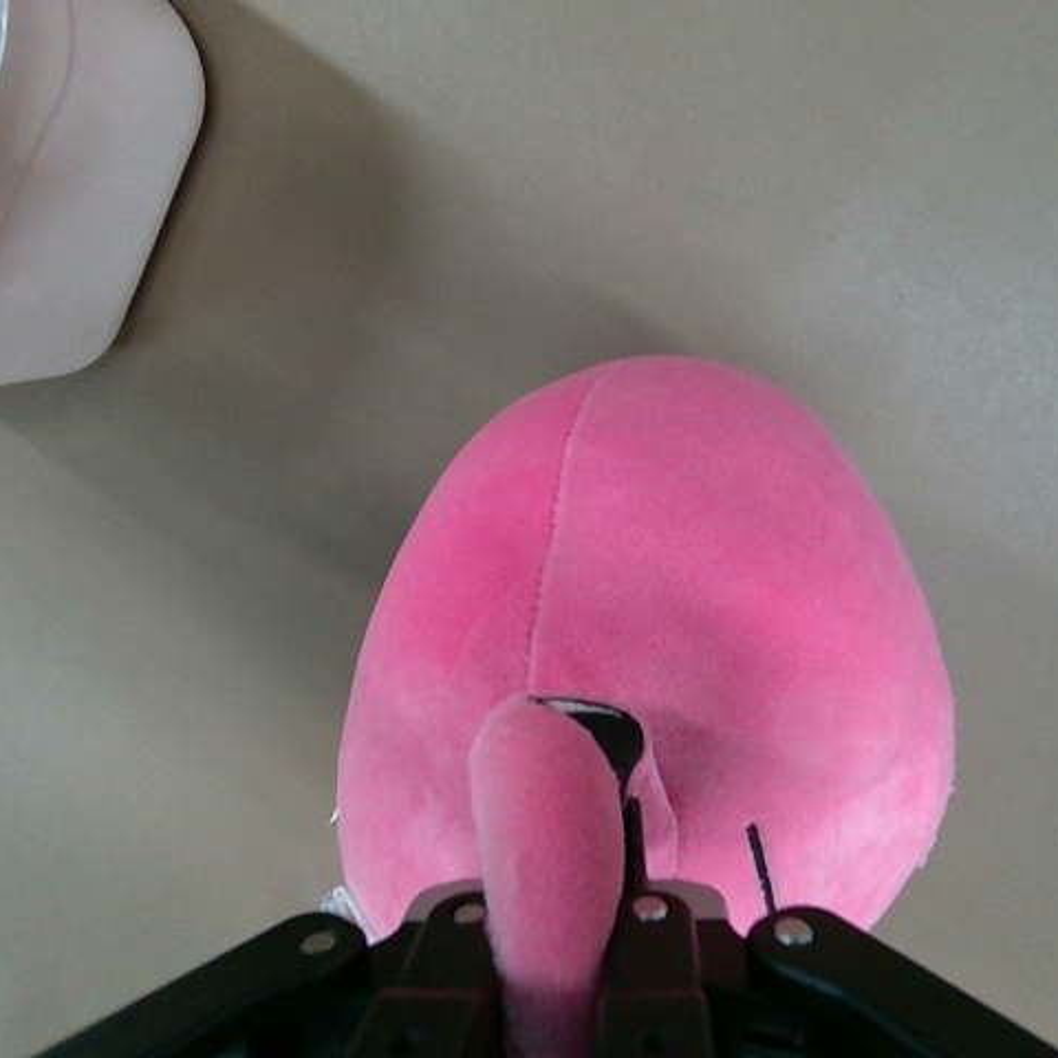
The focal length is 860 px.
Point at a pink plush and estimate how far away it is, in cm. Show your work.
Position in the image: (657, 545)
Edges: (341, 821), (910, 565)
Span in pixels = √((910 − 341)² + (821 − 565)²) = 624 px
Actual span ≈ 13.5 cm
Distance from the camera = focal length × actual span ÷ span in pixels = 860 × 13.5 ÷ 624 = 18.6 cm
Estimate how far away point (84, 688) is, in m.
0.495
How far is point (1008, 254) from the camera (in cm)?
33.9
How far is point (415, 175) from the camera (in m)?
0.383
